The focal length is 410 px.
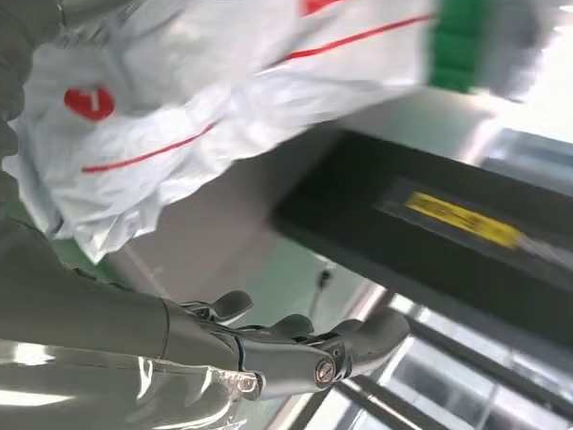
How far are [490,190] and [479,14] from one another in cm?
22.3

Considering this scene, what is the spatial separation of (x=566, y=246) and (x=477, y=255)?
6.5 centimetres

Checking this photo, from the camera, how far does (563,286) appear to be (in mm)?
286

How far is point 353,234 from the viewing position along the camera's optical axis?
0.36 meters

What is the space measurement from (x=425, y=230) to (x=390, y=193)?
51 millimetres

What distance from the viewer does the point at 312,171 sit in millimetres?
416

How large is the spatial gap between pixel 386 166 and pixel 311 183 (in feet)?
0.24

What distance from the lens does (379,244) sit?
1.131 ft

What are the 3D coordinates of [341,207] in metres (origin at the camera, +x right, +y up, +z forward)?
(0.051, 0.007, 0.378)

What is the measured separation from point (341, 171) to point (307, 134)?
5.0 centimetres

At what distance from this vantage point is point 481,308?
29.3cm

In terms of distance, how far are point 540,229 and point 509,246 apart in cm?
2.9

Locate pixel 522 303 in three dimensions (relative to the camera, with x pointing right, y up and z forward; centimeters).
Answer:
(16.9, -6.4, 28.6)

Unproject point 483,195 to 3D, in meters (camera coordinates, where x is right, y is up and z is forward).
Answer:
(0.171, 0.017, 0.349)

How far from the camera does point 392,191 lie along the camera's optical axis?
1.232 ft

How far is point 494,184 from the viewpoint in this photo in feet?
1.16

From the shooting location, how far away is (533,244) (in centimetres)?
31.2

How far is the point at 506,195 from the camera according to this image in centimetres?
34.4
